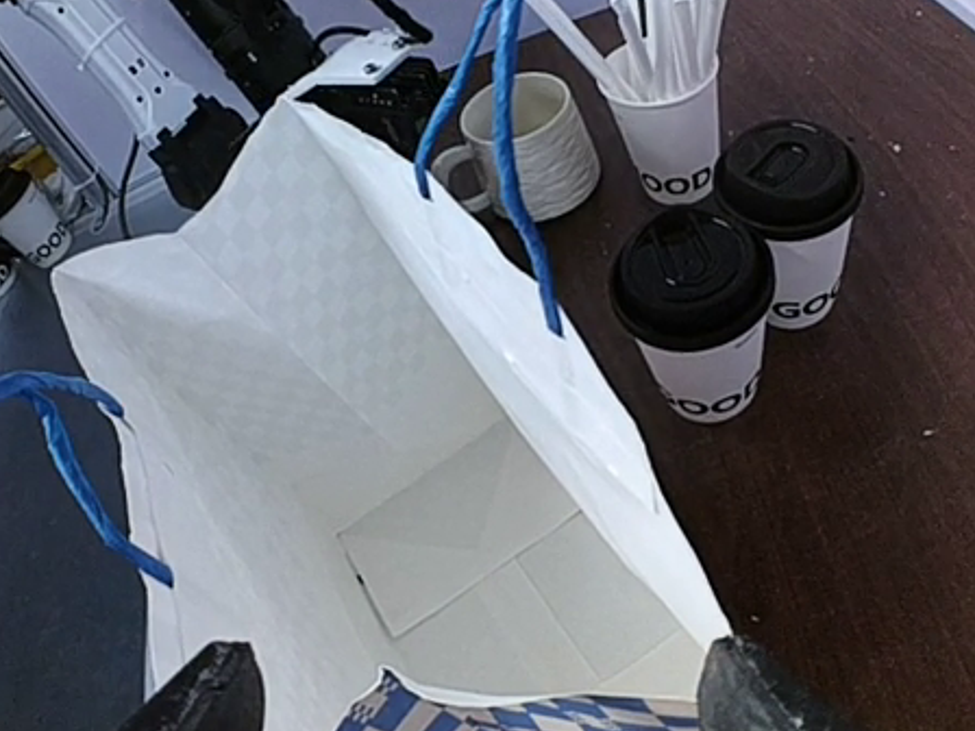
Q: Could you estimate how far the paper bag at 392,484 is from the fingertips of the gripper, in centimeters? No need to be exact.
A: about 39 centimeters
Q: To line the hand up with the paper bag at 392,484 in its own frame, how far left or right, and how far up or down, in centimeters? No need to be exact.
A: left: 5 centimeters, down: 21 centimeters
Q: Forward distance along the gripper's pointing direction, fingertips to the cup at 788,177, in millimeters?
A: about 309 millimeters
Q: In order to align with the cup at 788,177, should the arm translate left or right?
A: right
